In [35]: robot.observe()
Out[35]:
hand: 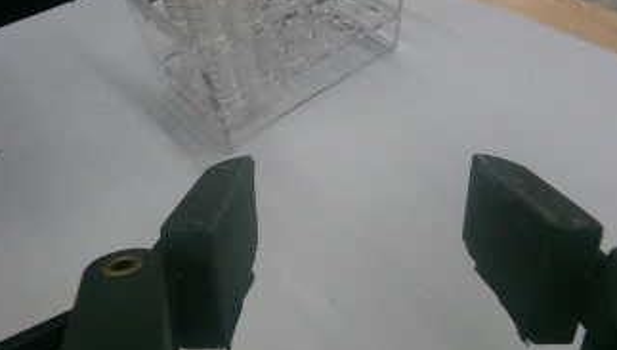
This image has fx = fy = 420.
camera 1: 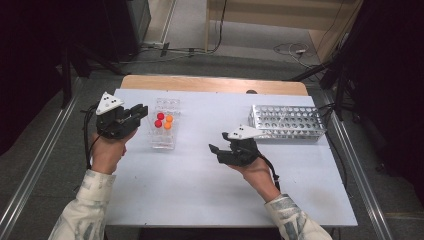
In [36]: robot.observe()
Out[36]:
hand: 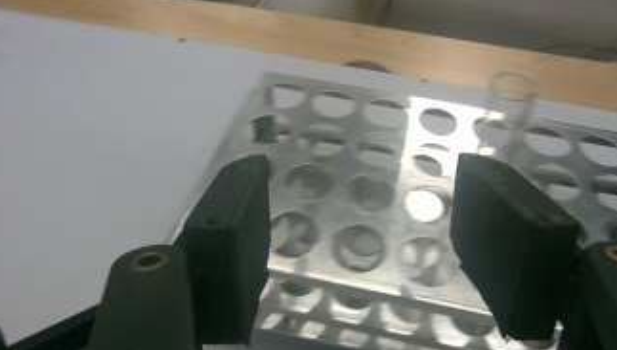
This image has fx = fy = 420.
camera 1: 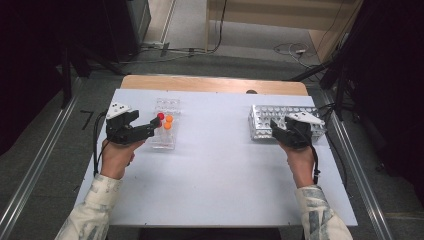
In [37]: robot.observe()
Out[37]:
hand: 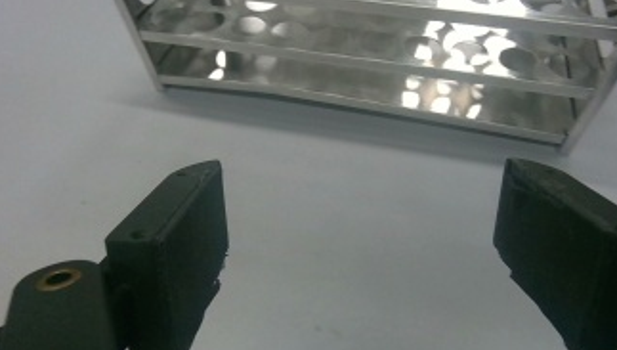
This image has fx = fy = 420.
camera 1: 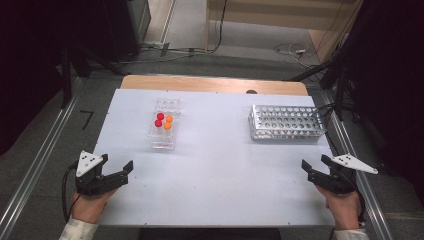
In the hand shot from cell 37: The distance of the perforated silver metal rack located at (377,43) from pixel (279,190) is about 0.087 metres.
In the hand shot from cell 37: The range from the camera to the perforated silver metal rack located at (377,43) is 0.204 metres.
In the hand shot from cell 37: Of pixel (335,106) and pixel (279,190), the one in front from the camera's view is pixel (279,190).
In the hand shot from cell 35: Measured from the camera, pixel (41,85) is 0.317 metres away.
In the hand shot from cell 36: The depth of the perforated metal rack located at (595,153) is 0.171 metres.
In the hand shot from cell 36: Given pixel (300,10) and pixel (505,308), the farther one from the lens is pixel (300,10).
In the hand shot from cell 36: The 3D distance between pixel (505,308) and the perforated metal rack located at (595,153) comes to 0.131 metres.
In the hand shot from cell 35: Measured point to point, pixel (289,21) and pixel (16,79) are 0.223 metres apart.
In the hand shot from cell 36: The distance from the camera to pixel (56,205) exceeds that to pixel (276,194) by 0.090 metres.
